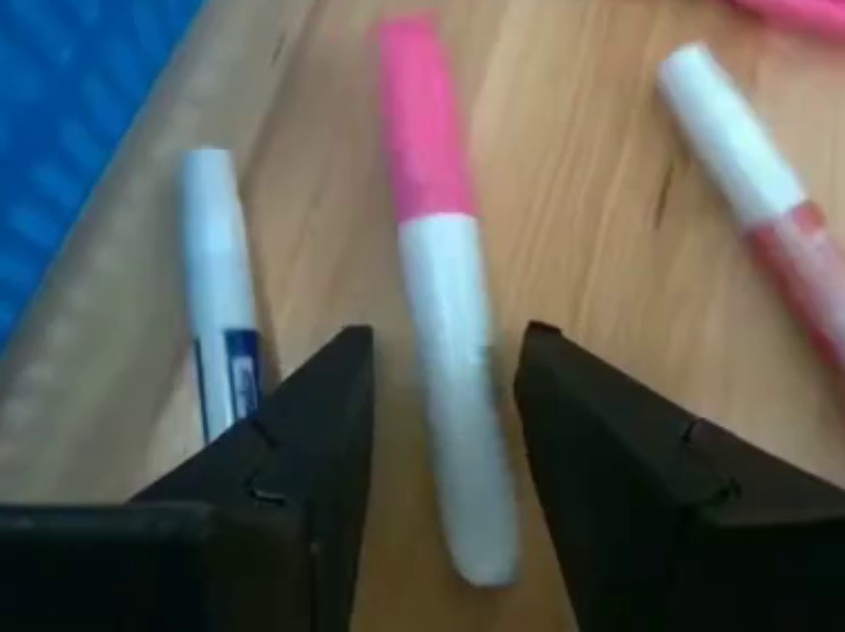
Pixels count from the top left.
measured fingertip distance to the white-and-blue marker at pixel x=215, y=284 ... 3.7 cm
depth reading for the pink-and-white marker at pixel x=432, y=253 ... 10.1 cm
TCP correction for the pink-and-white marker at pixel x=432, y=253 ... 0.3 cm left and 1.9 cm up
